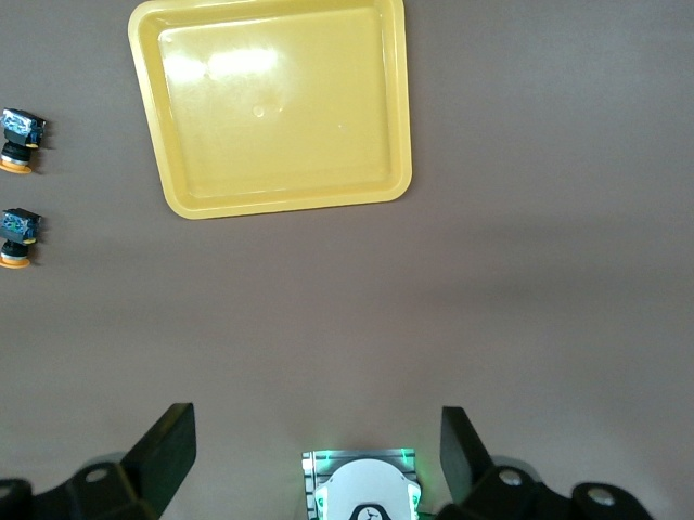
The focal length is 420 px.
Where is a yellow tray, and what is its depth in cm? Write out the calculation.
Location: (270, 102)
Endpoints: (146, 111), (408, 99)
Size in the image = sqrt((408 - 146)^2 + (111 - 99)^2) = 262 px
Actual size: about 33.8 cm
Depth = focal length * actual size / size in the image = 420 * 33.8 / 262 = 54.2 cm
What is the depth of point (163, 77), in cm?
54.2
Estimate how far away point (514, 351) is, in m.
0.667
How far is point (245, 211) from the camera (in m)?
0.582
